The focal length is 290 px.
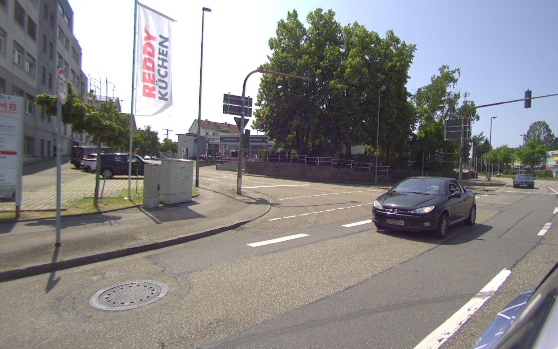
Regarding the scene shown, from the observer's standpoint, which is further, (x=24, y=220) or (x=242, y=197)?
(x=242, y=197)

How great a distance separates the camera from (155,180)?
950 cm

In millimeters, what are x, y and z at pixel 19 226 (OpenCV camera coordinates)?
(-5474, 1148, 6176)

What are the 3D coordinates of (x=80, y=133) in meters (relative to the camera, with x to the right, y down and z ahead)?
(-5.78, -1.09, 8.57)

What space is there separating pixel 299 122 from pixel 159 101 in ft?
74.2

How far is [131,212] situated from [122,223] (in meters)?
1.58

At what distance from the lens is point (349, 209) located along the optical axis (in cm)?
1071

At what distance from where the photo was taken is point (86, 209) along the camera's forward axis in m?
8.31

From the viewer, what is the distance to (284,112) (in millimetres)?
35332

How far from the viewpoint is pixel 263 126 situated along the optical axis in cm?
3638

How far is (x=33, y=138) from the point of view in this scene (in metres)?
26.7

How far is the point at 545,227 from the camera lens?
791cm

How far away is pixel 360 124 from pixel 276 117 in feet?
32.4

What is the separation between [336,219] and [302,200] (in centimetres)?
456

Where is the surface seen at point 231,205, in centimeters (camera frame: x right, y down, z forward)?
(-167, 124, 1096)

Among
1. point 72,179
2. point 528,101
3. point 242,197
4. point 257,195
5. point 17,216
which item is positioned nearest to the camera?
point 17,216

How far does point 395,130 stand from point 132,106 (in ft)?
97.2

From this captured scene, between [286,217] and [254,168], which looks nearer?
[286,217]

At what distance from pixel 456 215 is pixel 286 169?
2782 cm

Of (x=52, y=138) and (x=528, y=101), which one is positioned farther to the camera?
(x=52, y=138)

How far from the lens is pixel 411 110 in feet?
113

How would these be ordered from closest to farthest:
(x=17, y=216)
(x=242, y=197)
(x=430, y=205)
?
(x=430, y=205)
(x=17, y=216)
(x=242, y=197)

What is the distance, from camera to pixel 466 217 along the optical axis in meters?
7.64
